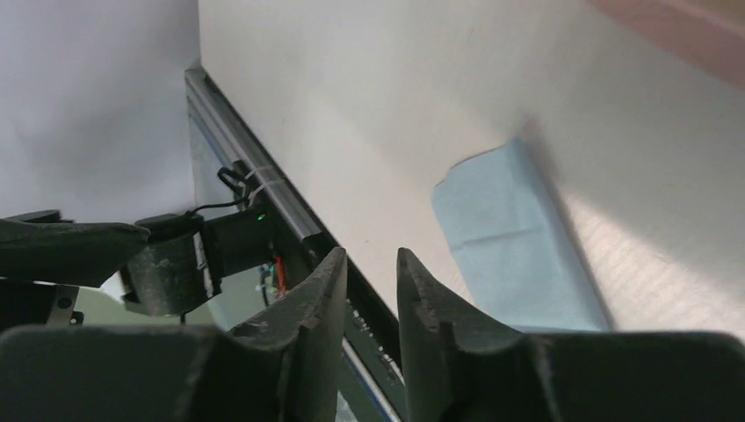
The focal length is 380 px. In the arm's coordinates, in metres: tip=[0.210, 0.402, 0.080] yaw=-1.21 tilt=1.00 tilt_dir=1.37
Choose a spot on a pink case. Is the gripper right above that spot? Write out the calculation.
Pink case: at (697, 26)
Where the gripper would land: (484, 209)
Gap right in the image ≈ 0.063 m
Gap up in the image ≈ 0.082 m
Image right, in the arm's axes = (cos(yaw), sin(yaw)) = (cos(-1.21), sin(-1.21)) = (0.353, -0.936)
Image up, in the arm's axes = (-sin(yaw), cos(yaw)) = (0.936, 0.353)
Move = gap right * image right + gap up * image up = 0.063 * (0.353, -0.936) + 0.082 * (0.936, 0.353) = (0.099, -0.030) m
New position = tip + move = (0.210, 0.402) + (0.099, -0.030) = (0.309, 0.372) m
Length of the move = sqrt(0.099^2 + (-0.030)^2) = 0.103 m
Lined up (within 0.02 m)? 0.103 >= 0.02, so no
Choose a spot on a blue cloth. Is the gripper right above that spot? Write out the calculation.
Blue cloth: at (516, 257)
Where the gripper would land: (484, 209)
Gap right in the image ≈ 0.021 m
Gap up in the image ≈ -0.018 m
Image right, in the arm's axes = (cos(yaw), sin(yaw)) = (cos(-1.21), sin(-1.21)) = (0.353, -0.936)
Image up, in the arm's axes = (-sin(yaw), cos(yaw)) = (0.936, 0.353)
Move = gap right * image right + gap up * image up = 0.021 * (0.353, -0.936) + (-0.018) * (0.936, 0.353) = (-0.009, -0.026) m
New position = tip + move = (0.210, 0.402) + (-0.009, -0.026) = (0.201, 0.376) m
Length of the move = sqrt((-0.009)^2 + (-0.026)^2) = 0.028 m
Lined up (within 0.02 m)? 0.028 >= 0.02, so no
